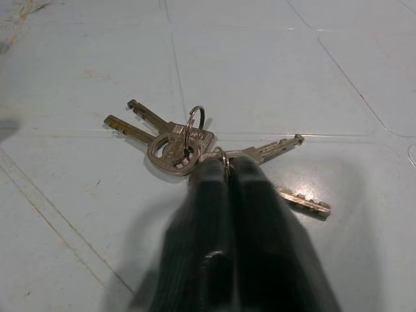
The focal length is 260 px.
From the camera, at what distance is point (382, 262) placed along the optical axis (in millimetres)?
93

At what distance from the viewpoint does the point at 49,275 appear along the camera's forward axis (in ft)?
0.28

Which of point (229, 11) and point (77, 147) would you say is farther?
point (229, 11)

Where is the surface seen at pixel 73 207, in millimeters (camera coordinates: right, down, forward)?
(-51, 21, 101)

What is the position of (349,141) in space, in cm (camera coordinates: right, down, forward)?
(6.9, -0.5, 12.8)

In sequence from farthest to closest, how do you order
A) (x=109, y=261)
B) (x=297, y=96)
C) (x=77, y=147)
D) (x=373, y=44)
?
(x=373, y=44)
(x=297, y=96)
(x=77, y=147)
(x=109, y=261)

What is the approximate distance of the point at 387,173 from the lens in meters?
0.12

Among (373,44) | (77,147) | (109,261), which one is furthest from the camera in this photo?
(373,44)

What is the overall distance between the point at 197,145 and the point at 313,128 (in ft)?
0.20

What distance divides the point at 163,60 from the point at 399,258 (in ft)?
0.50

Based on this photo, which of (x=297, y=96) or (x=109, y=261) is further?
(x=297, y=96)

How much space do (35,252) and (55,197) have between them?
22mm

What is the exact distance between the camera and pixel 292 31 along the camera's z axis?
194mm

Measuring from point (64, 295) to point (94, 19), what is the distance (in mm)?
184

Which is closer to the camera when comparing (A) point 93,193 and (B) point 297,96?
(A) point 93,193

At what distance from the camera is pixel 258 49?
17.6cm

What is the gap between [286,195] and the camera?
0.11m

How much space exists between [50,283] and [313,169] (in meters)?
0.11

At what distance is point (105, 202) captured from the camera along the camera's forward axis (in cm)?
10.3

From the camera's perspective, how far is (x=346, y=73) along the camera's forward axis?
165 mm

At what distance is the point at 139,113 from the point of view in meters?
0.13

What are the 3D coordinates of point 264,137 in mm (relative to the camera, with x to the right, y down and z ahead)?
(27, -7, 127)

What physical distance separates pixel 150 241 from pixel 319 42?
175 mm
